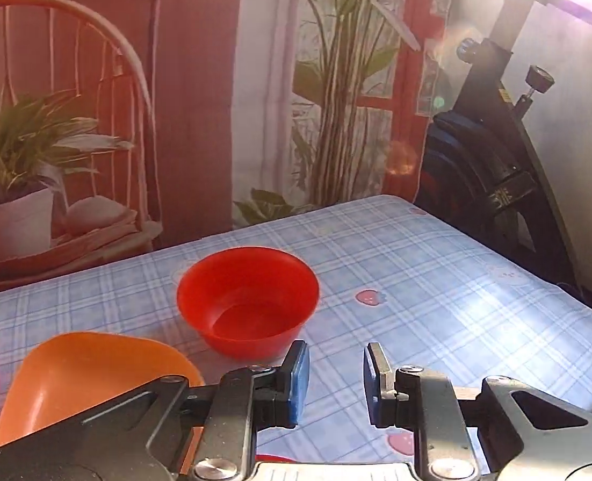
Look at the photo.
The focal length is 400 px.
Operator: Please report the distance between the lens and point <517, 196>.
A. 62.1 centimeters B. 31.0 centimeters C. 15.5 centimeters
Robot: A
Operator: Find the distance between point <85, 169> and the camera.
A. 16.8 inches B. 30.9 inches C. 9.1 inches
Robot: A
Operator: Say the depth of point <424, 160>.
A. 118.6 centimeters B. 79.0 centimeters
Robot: B
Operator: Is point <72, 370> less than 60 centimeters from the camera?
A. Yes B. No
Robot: A
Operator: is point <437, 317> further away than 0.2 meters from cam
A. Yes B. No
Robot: A
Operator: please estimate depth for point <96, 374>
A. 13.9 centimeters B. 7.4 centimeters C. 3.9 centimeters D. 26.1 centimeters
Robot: D
